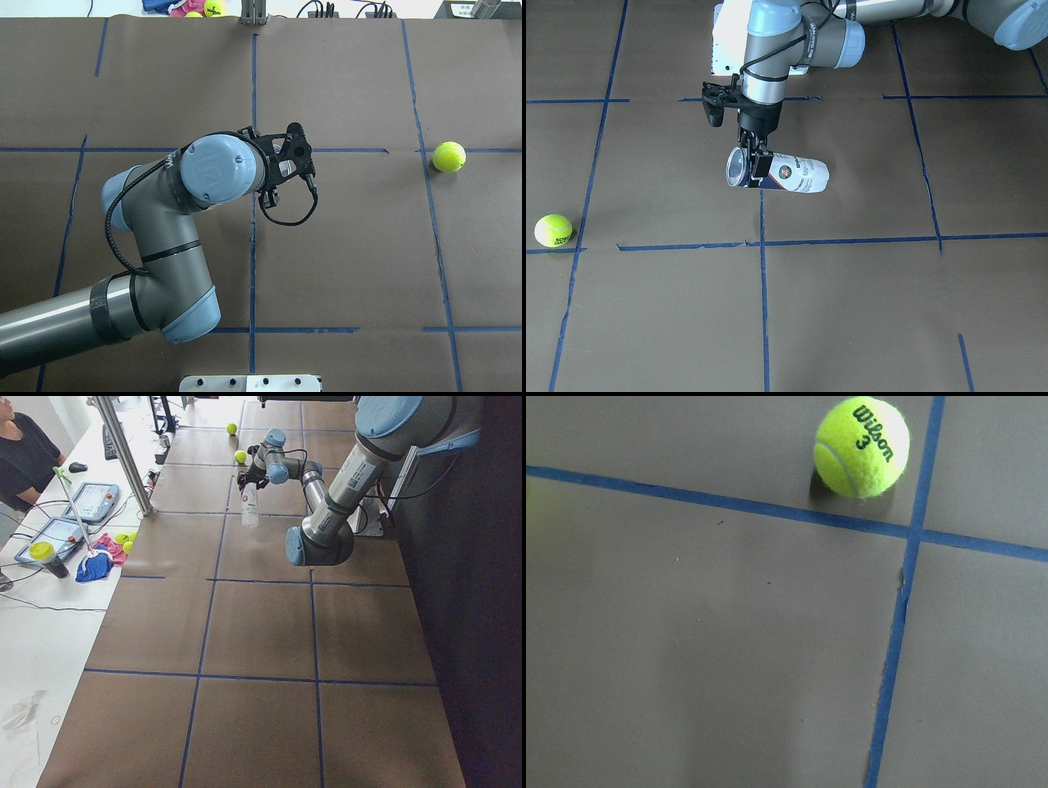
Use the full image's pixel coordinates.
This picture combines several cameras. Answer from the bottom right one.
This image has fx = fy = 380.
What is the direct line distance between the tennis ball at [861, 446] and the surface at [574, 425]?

10.1 in.

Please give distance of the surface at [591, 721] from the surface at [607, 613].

3.7 in.

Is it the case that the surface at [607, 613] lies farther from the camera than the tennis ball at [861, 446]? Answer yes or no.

Yes.

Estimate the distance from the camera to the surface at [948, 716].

11.9 in.

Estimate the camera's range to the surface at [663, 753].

12.6 in.

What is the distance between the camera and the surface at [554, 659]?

12.9 in.

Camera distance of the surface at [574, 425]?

13.0 in.

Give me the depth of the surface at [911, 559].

12.1 in.

